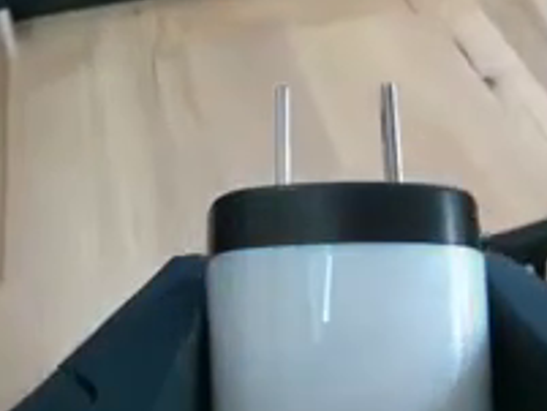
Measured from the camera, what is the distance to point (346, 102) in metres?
0.353

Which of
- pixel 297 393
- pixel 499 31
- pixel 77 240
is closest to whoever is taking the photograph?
pixel 297 393

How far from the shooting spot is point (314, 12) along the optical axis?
404 mm

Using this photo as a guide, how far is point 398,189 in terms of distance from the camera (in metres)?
0.086

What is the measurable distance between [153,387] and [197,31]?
1.124 feet

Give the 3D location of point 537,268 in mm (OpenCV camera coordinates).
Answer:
(66, 15, 222)

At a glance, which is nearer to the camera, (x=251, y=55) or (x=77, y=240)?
(x=77, y=240)

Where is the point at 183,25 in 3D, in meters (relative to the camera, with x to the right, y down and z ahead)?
(-0.042, -0.084, 0.405)

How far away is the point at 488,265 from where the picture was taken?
101 mm

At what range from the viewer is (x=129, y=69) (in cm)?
38.2

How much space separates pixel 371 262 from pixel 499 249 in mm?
141

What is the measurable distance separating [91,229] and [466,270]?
0.240m

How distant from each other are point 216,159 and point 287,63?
0.215ft

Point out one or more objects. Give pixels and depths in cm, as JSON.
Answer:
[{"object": "white plug adapter", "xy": [346, 352], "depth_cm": 8.2}]

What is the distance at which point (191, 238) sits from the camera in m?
0.305

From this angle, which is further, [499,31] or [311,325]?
[499,31]

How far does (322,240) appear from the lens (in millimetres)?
84

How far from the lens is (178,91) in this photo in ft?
1.206
